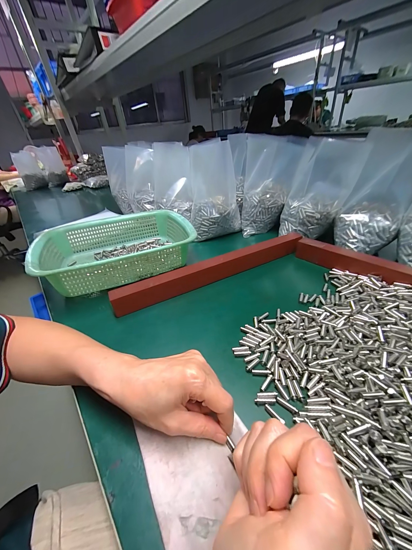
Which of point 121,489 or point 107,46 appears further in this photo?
point 107,46

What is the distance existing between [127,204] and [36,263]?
470mm

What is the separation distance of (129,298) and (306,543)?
0.306 meters

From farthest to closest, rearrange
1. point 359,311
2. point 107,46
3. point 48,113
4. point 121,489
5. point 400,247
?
point 48,113, point 107,46, point 400,247, point 359,311, point 121,489

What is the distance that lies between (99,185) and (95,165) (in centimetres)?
20.1

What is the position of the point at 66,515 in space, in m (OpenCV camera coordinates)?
(-0.188, 0.324, 0.283)

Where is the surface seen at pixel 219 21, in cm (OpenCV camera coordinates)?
(3.1, -59.4, 49.2)

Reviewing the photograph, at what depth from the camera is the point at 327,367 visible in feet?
0.763

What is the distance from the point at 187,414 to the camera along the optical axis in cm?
18.3

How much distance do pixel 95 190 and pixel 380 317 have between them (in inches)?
56.52

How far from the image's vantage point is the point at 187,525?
0.493 feet

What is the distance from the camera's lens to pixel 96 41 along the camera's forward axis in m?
0.681

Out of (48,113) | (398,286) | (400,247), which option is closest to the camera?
(398,286)

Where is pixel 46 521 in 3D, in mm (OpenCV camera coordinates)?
(-209, 324, 275)

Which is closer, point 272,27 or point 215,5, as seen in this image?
point 215,5

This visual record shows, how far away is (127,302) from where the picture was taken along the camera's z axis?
0.336 m

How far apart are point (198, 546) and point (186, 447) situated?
57mm

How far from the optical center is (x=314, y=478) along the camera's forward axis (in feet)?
0.297

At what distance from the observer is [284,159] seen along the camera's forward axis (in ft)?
1.526

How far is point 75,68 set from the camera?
0.879 metres

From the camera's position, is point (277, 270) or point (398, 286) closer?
point (398, 286)

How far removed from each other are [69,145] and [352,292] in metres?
1.844

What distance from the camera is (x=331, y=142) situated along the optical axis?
1.258 feet
